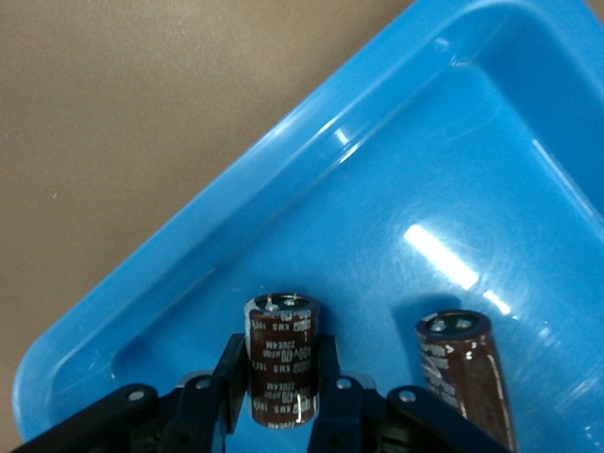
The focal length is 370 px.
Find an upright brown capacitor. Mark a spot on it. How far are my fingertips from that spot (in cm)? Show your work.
Where the fingertips would meet: at (282, 368), depth ≈ 16.4 cm
Upright brown capacitor: at (283, 363), depth ≈ 13.9 cm
Ahead = object depth - fingertip depth = 13.9 - 16.4 = -2.5 cm
Right of the fingertips ≈ 0.2 cm
Down from the fingertips ≈ -1.1 cm
Distance = sqrt(ahead^2 + right^2 + down^2) = sqrt((-2.5)^2 + 0.2^2 + (-1.1)^2) = 2.7 cm
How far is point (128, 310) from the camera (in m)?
0.140
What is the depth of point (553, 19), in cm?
12.5
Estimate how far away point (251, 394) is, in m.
0.145
